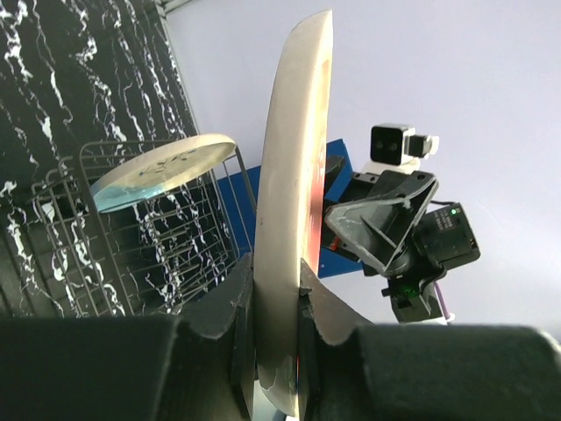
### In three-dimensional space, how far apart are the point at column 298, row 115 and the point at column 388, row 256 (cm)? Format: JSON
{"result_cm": 21.7}

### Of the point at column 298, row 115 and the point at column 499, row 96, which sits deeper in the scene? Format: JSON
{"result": "point at column 499, row 96"}

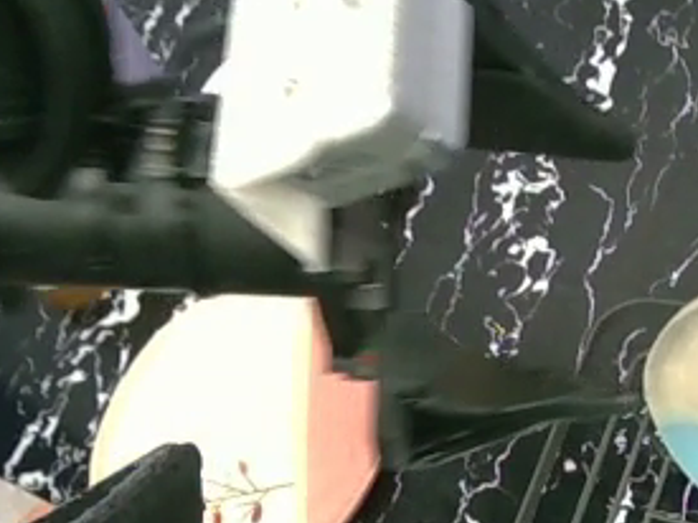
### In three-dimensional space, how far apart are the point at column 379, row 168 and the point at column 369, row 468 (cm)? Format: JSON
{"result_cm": 37.2}

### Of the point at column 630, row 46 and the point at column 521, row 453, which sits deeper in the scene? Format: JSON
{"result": "point at column 630, row 46"}

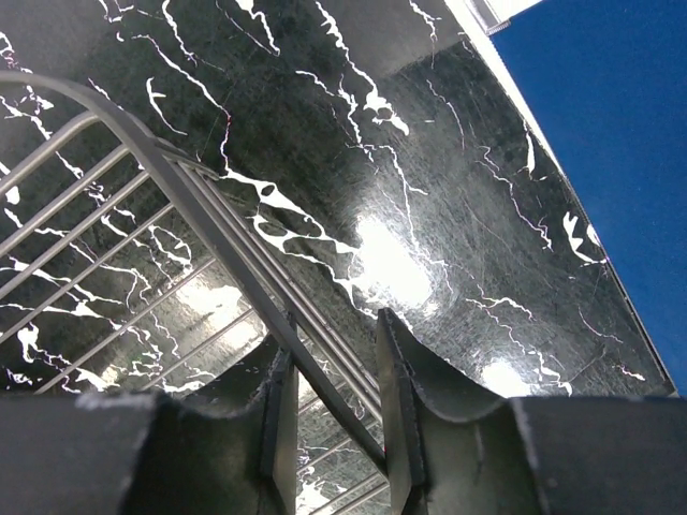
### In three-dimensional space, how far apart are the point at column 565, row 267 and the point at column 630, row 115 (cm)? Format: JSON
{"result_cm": 10.6}

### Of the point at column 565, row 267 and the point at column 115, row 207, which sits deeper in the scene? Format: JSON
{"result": "point at column 565, row 267"}

